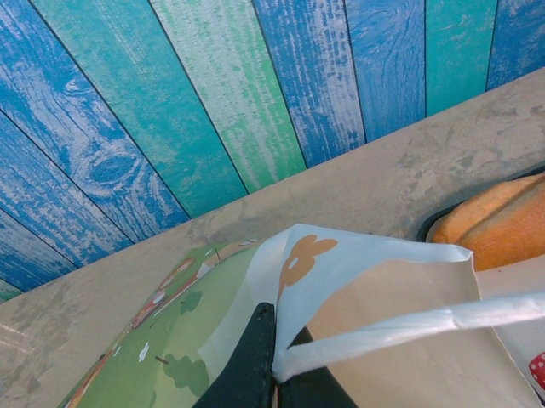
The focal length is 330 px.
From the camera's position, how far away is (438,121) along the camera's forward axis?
1.488 feet

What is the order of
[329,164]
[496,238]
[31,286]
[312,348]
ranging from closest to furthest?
[312,348]
[496,238]
[329,164]
[31,286]

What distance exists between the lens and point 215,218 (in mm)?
463

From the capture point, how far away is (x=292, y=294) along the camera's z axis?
9.1 centimetres

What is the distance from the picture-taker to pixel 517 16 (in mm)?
419

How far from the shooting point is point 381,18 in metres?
0.380

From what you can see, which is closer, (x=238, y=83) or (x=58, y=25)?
(x=58, y=25)

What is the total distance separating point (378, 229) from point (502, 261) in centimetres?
12.2

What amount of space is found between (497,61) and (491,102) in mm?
62

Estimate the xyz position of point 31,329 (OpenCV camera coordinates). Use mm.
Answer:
(-319, 165, 433)

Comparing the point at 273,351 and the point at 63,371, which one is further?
the point at 63,371

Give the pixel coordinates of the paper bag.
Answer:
[375,289]

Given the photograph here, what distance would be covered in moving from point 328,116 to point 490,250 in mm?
256

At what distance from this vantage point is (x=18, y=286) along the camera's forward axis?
1.630 ft

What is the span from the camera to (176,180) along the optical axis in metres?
0.452

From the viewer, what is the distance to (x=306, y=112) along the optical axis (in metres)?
0.436

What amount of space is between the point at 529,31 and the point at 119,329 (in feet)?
2.119

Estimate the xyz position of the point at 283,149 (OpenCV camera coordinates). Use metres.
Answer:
(0.014, -0.077, 0.463)
